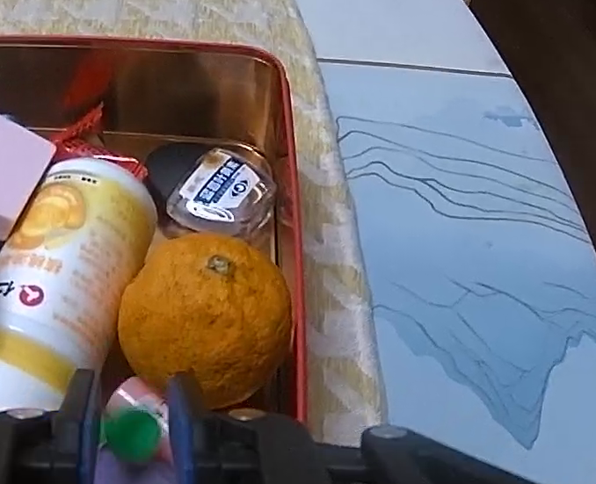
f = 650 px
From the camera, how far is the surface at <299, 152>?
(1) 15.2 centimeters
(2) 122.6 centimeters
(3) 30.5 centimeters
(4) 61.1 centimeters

3

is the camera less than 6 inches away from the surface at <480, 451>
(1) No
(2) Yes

1

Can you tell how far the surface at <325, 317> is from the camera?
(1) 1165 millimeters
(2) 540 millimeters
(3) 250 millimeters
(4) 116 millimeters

3

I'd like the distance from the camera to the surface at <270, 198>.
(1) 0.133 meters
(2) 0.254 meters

2

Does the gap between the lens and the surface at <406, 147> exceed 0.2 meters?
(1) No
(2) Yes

2

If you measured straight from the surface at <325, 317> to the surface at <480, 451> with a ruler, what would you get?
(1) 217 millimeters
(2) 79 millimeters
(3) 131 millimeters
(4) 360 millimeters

2

